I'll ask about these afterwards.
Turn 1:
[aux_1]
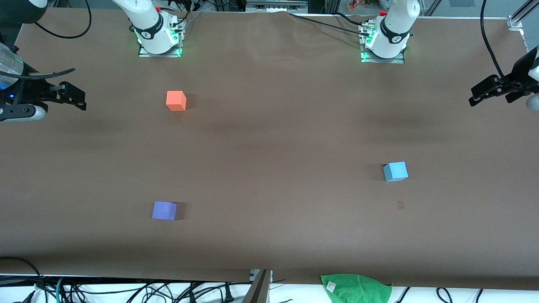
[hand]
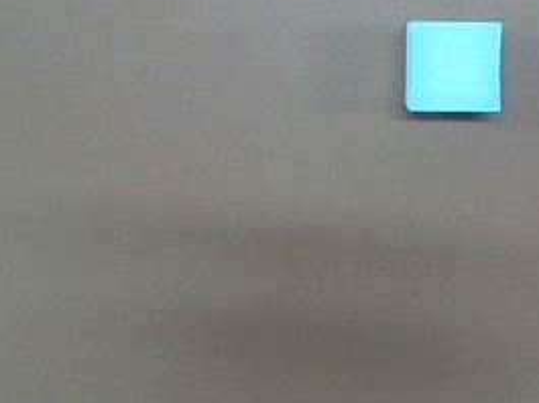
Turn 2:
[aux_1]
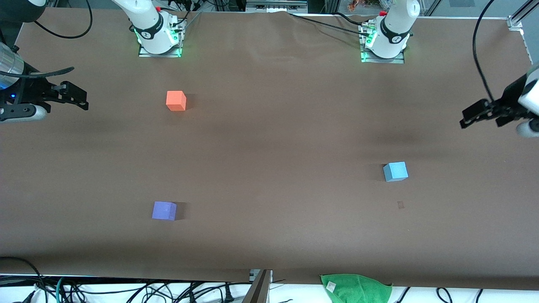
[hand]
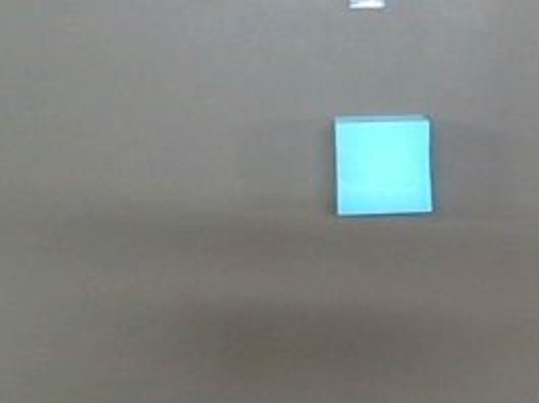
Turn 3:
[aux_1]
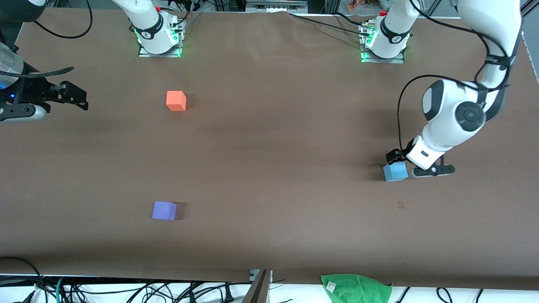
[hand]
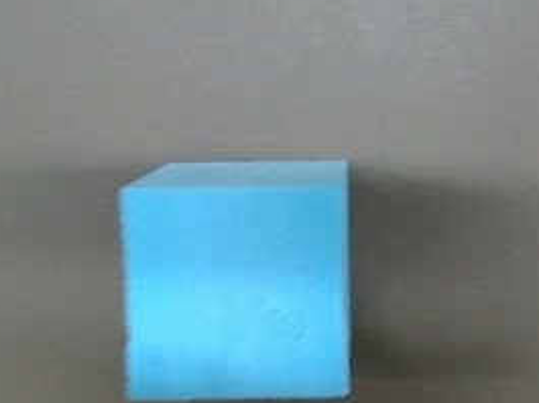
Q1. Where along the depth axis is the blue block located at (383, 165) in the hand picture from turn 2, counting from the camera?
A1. Approx. 51.3cm

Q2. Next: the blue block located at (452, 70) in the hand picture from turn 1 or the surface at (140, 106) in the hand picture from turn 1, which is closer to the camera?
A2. The blue block located at (452, 70) in the hand picture from turn 1

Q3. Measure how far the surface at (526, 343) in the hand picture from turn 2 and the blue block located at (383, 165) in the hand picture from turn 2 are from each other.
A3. Approx. 18.5cm

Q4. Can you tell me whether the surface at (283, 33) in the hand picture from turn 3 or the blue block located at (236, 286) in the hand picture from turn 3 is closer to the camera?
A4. The blue block located at (236, 286) in the hand picture from turn 3

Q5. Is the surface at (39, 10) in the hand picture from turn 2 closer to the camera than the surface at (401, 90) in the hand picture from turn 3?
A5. No

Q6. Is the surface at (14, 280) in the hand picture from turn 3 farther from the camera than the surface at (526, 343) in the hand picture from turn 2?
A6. No

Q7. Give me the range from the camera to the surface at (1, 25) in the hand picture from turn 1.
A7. Approx. 60.4cm

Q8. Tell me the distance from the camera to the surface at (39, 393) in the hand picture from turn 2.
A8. Approx. 61.3cm

